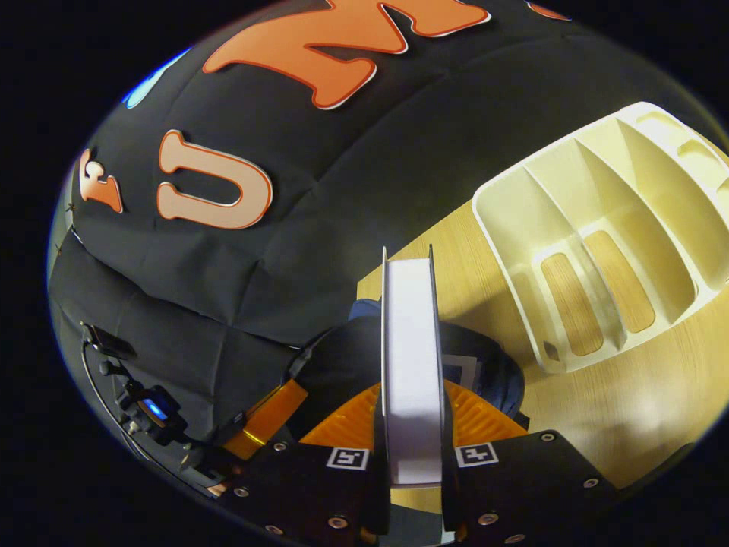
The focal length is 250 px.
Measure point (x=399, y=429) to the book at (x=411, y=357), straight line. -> They're about 1.8 inches apart.
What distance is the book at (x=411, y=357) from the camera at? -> 4.8 inches.
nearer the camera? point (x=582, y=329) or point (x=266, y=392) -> Pretty sure it's point (x=582, y=329).
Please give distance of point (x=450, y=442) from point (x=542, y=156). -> About 12.4 inches apart.
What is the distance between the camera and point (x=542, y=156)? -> About 7.7 inches from the camera.
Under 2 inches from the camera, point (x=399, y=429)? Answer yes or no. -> no
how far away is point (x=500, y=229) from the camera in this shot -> Depth: 11.1 inches.
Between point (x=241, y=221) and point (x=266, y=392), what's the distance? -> It comes to 26.8 inches.
